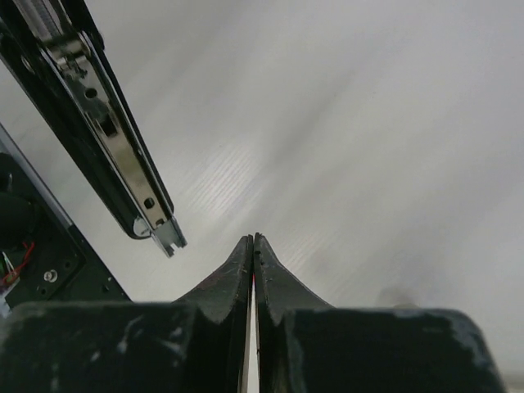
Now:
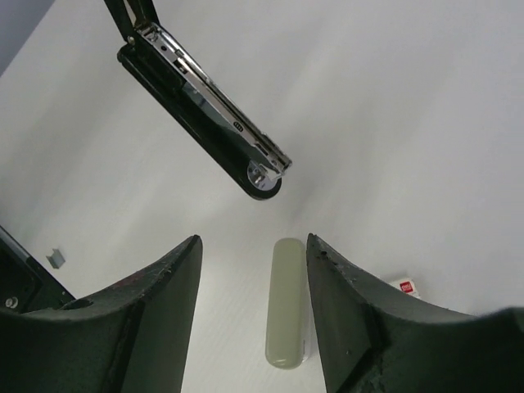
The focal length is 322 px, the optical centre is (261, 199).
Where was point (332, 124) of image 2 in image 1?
[483, 163]
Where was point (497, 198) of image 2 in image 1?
out of view
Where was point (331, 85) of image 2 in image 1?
[491, 110]
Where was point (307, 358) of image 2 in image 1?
out of view
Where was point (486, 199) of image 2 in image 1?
out of view
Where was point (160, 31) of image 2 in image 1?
moved
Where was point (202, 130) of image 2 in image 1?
moved
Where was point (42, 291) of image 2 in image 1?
[85, 271]
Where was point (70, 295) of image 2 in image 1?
[117, 284]
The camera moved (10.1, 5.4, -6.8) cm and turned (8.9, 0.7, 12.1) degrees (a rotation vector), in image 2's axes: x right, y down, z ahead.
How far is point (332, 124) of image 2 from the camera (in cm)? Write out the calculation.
Match in image 1: (483, 163)
Lens distortion: small
Corrected for the turn = (483, 163) rotated by (-8.9, -0.7, -12.1) degrees = (467, 169)
Shift in x = 467 - 332 = 135 px
Pixels from centre = 467 - 261 = 206 px
Depth = (focal length × move right - pixels from centre × move ahead) / shift = (322 × 10.1 - 206 × (-6.8)) / 135 = (3252.2 - (-1400.8)) / 135 = 4653 / 135 = 34.5 cm
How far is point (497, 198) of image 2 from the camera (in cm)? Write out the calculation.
Match in image 1: out of view, so can't triangulate
Depth ≈ 27.5 cm
